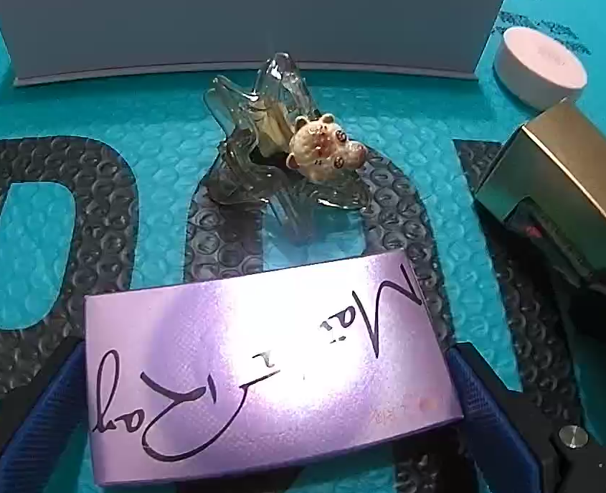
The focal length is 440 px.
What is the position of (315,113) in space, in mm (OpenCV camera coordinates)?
(4, -41, 131)

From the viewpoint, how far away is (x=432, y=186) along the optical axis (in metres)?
0.156

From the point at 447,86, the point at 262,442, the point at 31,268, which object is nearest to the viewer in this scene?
the point at 262,442

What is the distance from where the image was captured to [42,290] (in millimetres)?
118

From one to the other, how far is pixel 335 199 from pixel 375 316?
40 millimetres

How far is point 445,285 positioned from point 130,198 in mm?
108

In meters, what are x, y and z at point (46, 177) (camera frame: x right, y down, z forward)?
(-0.094, -0.024, 0.140)

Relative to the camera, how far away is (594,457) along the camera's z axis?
6.5 cm

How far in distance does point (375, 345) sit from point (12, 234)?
0.399 feet

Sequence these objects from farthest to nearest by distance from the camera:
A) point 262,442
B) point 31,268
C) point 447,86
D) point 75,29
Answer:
point 447,86 > point 75,29 > point 31,268 > point 262,442

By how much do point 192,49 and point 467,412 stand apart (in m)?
0.164

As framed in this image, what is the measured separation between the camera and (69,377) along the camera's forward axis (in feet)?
0.303

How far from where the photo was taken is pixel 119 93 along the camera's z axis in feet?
0.538

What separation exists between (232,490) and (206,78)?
154 millimetres

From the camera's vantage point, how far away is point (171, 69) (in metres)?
0.172

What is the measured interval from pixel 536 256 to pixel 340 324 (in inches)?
3.42

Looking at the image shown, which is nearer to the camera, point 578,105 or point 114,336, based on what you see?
point 114,336

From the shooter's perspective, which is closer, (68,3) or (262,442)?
(262,442)

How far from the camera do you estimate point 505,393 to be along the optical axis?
89 mm

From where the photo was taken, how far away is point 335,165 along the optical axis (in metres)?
0.122

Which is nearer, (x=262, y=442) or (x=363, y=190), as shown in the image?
(x=262, y=442)

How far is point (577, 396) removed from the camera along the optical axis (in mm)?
121

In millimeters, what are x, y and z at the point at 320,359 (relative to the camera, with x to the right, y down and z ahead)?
(5, 27, 103)
